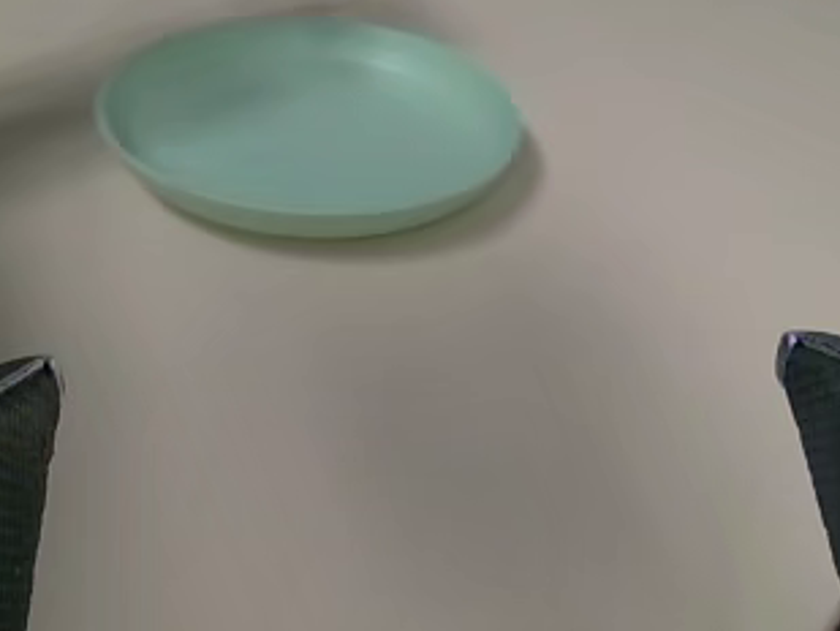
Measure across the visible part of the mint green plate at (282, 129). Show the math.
True size ≈ 19.0 cm
Opposite edges: (101, 129), (520, 129)
Apparent size = 520 - 101 = 419 px
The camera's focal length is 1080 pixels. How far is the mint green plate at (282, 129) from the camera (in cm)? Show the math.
Depth = focal length × true size / apparent size = 1080 × 19.0 / 419 = 49.0 cm
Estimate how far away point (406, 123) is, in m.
0.51
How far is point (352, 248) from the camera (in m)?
0.43
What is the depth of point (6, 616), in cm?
8.3
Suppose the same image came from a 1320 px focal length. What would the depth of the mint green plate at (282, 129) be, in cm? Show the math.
Depth = focal length × true size / apparent size = 1320 × 19.0 / 419 = 59.9 cm
